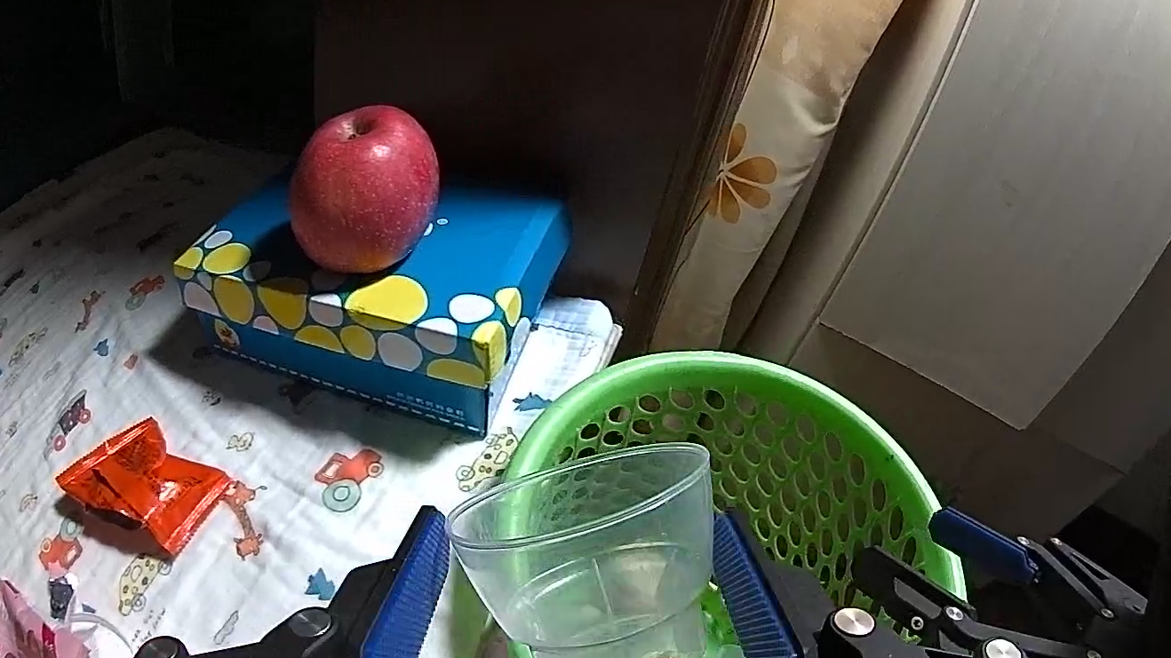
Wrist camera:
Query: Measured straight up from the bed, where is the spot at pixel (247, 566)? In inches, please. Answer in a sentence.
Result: Relative to the bed, the height of the spot at pixel (247, 566) is 0.0 in.
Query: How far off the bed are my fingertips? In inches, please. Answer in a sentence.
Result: The tool tip's height over the bed is 5.8 in.
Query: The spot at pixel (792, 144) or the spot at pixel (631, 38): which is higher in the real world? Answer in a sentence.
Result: The one that's higher is the spot at pixel (631, 38).
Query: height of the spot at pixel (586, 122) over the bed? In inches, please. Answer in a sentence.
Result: Relative to the bed, the height of the spot at pixel (586, 122) is 5.4 in.
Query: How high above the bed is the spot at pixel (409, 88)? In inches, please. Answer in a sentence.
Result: Measured up from the bed, the spot at pixel (409, 88) is at 5.4 in.
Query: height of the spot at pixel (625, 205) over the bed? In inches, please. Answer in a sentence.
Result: Measured up from the bed, the spot at pixel (625, 205) is at 3.4 in.
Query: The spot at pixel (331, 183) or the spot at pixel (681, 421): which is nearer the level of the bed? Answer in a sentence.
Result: The one that's lower is the spot at pixel (681, 421).
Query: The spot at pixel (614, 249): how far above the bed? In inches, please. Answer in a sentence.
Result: Measured up from the bed, the spot at pixel (614, 249) is at 2.0 in.
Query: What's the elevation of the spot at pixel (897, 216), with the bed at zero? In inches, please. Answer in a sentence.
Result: Relative to the bed, the height of the spot at pixel (897, 216) is 2.7 in.
